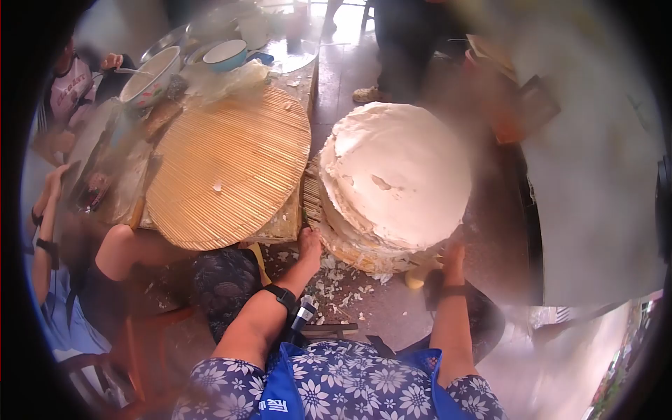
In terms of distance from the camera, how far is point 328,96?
1055 millimetres

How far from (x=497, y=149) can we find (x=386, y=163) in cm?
92.7

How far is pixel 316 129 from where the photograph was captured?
97.8 cm

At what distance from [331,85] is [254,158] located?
92.6 cm

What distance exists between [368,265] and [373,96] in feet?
3.00

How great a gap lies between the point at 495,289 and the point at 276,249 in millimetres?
1046

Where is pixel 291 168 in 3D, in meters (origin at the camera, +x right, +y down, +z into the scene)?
(-0.104, -0.076, 0.390)

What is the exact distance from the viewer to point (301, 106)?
443 mm

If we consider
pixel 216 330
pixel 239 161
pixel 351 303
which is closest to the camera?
pixel 216 330

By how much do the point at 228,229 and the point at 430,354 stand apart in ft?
1.36

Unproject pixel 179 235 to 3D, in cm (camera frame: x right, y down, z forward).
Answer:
(-32.9, 5.2, 32.6)

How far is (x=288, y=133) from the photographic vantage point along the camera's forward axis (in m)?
0.41

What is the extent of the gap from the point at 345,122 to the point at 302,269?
13.16 inches

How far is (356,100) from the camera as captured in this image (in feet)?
3.42

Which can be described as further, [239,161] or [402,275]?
[402,275]

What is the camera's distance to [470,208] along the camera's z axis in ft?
3.10

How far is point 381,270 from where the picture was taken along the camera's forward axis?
546mm

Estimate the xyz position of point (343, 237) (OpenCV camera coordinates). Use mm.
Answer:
(-7, 74, 544)

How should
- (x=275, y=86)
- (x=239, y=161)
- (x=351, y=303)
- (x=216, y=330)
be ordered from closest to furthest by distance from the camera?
(x=216, y=330), (x=239, y=161), (x=275, y=86), (x=351, y=303)

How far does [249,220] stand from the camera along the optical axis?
35.5 cm

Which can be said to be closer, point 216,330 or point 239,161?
point 216,330

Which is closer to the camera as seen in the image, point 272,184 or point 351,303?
point 272,184

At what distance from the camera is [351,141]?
43.4 cm
